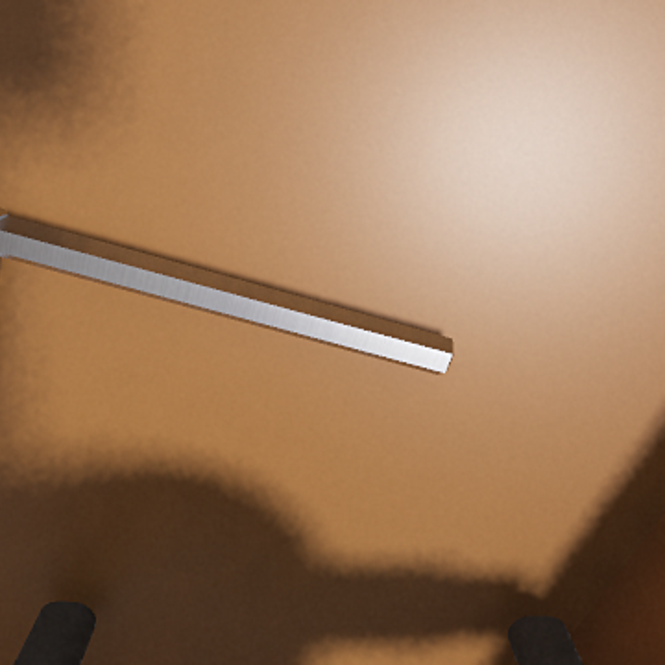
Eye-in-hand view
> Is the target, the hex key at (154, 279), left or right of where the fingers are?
For the hex key at (154, 279), it's left.
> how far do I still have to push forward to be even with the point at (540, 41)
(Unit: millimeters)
7 millimeters.
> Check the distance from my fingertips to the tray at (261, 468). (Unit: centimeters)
Roughly 3.5 centimeters.
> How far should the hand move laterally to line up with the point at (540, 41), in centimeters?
Approximately 3.6 centimeters right.
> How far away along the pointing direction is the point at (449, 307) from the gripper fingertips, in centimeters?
The point at (449, 307) is 0.6 centimeters ahead.
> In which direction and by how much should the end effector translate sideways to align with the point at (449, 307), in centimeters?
About 2.6 centimeters right.
